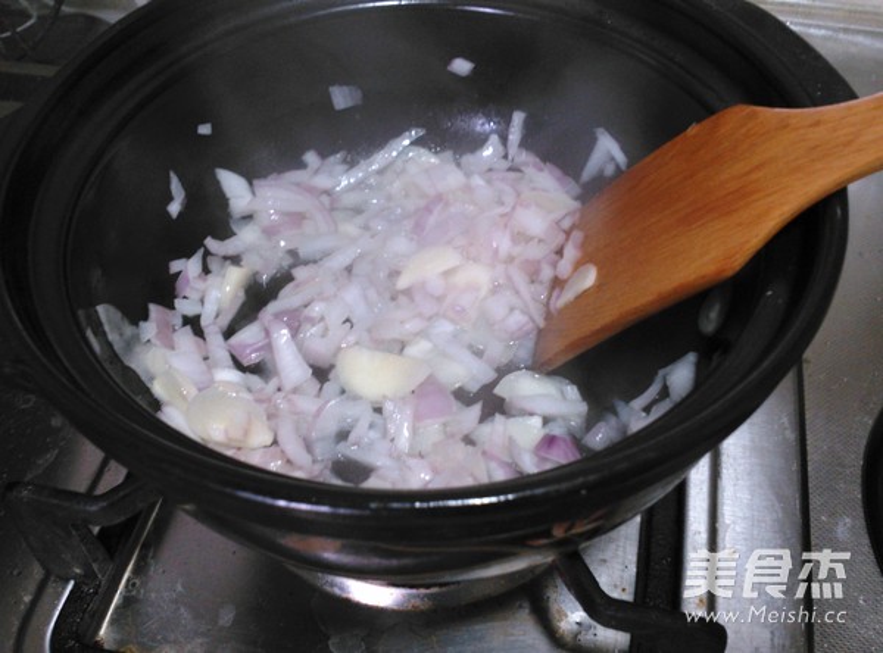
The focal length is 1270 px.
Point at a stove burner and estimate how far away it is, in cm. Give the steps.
Location: (420, 593)
Edge pixels: (299, 575), (546, 566)
Apparent size = √((546 - 299)² + (575 - 566)²) = 247 px
Physical size ≈ 8.0 cm
Depth = focal length · physical size / apparent size = 1270 · 8.0 / 247 = 41.1 cm
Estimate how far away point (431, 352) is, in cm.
44.4
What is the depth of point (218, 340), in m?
0.445
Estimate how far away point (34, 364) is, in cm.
32.9
